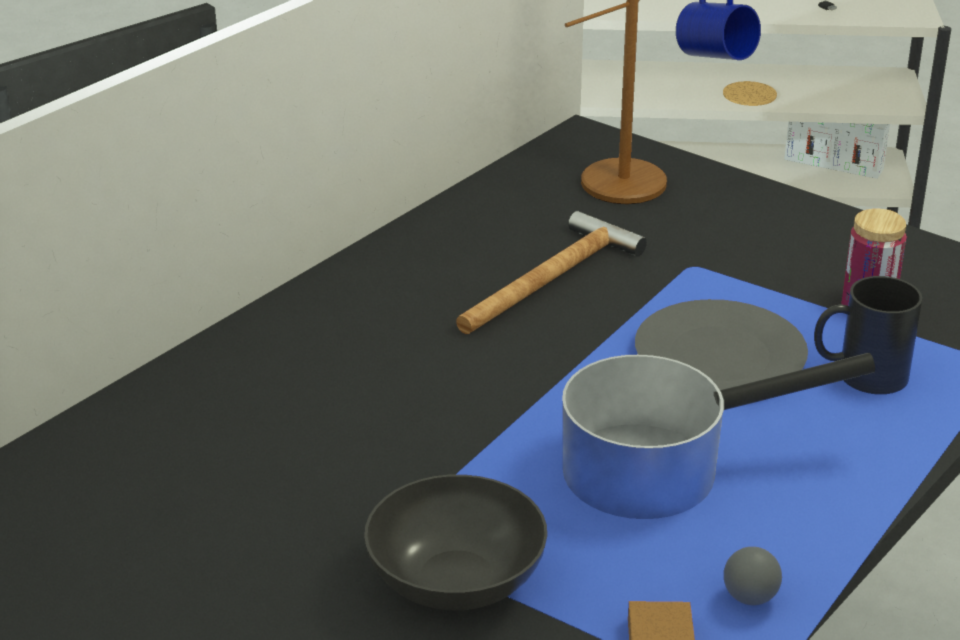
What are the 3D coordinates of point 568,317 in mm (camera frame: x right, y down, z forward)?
(110, -3, 2074)

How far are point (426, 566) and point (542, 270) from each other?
0.562m

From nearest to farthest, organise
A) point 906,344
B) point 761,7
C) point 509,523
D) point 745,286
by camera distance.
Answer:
point 509,523 → point 906,344 → point 745,286 → point 761,7

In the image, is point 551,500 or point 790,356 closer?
point 551,500

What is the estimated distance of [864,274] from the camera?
2023 mm

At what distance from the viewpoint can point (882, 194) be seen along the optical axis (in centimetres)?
293.9

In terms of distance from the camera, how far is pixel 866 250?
2006 mm

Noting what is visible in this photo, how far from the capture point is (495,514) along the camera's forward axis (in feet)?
5.593

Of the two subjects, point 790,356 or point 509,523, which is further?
point 790,356

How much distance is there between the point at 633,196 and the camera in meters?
2.314

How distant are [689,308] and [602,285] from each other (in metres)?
0.130

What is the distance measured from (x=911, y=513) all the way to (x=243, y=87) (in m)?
0.901

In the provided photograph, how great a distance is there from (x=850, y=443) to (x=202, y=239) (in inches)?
31.27

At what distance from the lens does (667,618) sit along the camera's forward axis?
5.182ft

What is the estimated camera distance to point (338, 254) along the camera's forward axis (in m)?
2.207

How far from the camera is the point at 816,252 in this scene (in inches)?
86.89

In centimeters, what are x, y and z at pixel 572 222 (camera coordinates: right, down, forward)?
(12.5, -13.1, 224.1)

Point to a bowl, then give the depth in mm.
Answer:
(456,540), 1704 mm

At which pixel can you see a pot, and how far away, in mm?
(660, 417), 1864 mm
